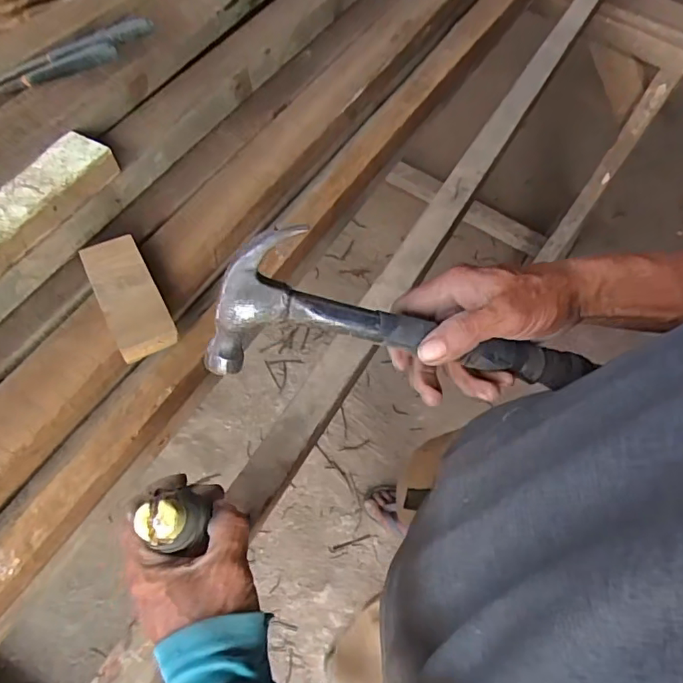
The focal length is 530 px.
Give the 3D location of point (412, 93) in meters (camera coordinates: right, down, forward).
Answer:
(0.095, -0.335, 0.711)

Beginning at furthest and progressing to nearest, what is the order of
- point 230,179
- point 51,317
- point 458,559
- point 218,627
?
point 230,179 > point 51,317 > point 458,559 > point 218,627

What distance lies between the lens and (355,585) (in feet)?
3.837

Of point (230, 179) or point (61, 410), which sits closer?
point (61, 410)

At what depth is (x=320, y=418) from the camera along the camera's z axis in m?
0.511

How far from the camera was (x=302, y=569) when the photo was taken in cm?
118.1

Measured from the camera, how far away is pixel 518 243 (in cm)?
167.2

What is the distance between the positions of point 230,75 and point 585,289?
46.8 centimetres

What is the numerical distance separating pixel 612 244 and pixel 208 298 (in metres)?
1.636

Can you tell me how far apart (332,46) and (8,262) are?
1.617 feet

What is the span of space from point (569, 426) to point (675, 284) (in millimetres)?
144

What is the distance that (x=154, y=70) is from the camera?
1.838ft

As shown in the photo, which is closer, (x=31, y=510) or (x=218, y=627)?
(x=218, y=627)

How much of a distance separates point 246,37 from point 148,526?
570 mm

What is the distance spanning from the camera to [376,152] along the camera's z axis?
25.34 inches

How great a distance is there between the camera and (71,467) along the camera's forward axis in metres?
0.443

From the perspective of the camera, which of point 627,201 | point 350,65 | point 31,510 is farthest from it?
point 627,201

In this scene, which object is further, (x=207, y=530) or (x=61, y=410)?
(x=61, y=410)

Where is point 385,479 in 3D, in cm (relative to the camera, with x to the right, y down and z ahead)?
(10.8, 34.2, 130.2)

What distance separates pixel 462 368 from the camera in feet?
1.267

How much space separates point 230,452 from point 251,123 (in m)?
0.901

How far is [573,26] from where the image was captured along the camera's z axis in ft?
3.002

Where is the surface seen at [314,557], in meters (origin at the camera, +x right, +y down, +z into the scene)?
(-0.061, 0.489, 1.192)
